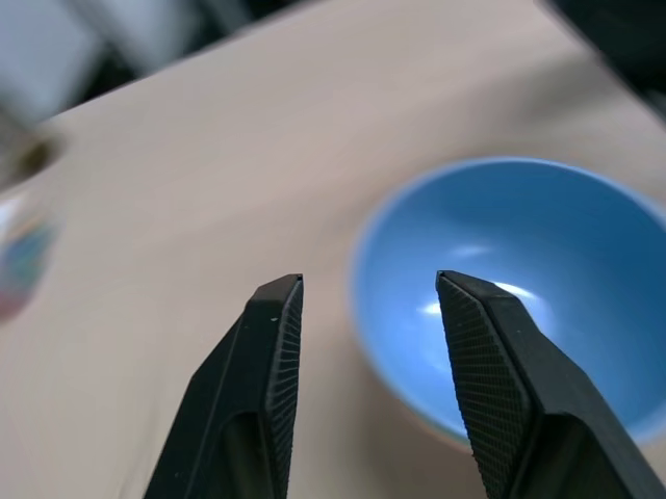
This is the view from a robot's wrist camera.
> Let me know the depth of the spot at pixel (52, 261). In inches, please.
About 17.7 inches.
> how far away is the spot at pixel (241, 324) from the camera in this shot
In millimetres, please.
About 74 millimetres.
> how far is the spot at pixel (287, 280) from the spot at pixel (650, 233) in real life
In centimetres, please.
About 16.1 centimetres.
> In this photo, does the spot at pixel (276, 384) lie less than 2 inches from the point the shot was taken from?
No.
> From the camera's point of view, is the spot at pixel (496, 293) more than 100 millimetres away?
No.
